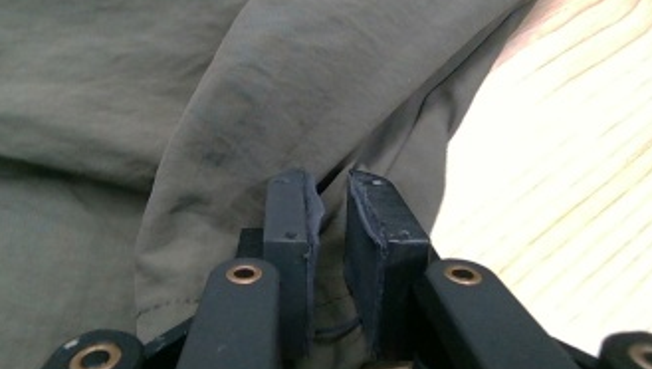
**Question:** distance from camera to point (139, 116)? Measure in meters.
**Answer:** About 0.112m.

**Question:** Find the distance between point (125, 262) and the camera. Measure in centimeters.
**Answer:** About 9.6cm.

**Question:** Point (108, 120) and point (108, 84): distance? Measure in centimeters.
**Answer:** About 1.5cm.

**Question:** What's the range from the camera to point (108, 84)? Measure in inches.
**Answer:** About 4.6in.

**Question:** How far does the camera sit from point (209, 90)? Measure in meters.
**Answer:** About 0.101m.

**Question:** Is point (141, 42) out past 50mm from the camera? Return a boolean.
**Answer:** True

